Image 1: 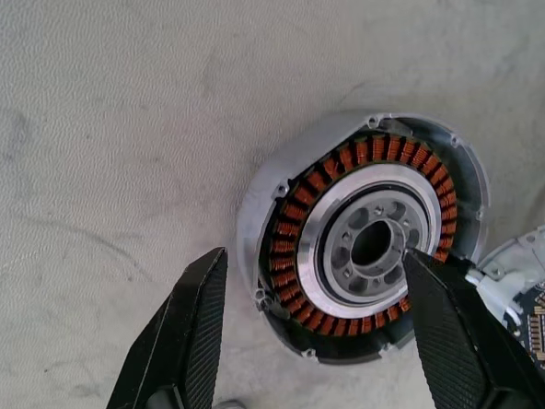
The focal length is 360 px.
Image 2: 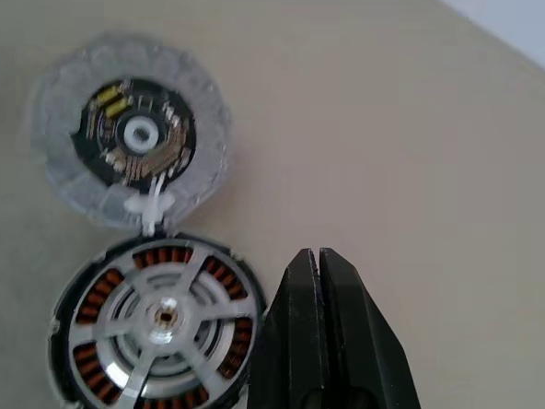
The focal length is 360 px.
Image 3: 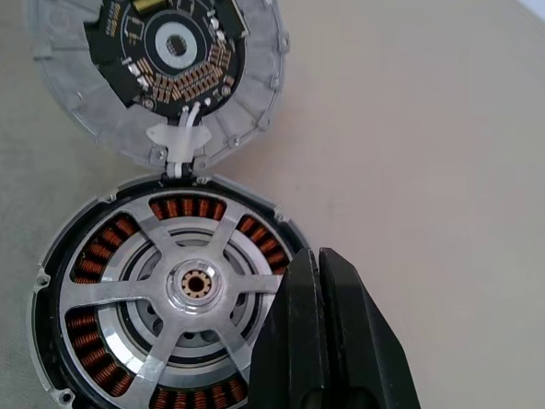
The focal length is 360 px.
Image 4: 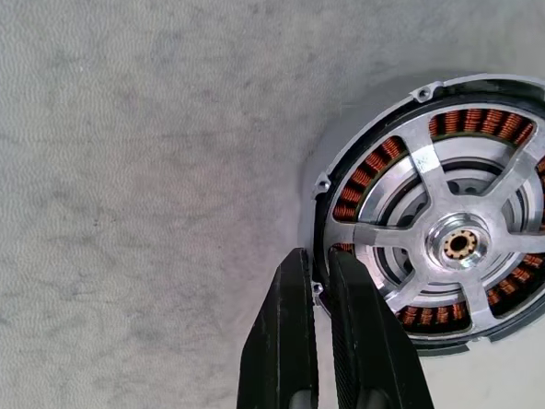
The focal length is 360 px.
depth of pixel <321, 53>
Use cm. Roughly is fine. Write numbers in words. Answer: Eleven centimetres
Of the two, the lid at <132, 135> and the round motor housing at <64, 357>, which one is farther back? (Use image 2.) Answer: The lid
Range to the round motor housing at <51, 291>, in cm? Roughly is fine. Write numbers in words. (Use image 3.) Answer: Eleven centimetres
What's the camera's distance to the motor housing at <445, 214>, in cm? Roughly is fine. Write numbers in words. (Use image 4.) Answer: Ten centimetres
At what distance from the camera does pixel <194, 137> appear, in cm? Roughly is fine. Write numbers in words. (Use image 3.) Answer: Fourteen centimetres
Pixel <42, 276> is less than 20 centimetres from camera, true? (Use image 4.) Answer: Yes
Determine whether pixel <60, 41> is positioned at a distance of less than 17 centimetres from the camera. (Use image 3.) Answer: Yes
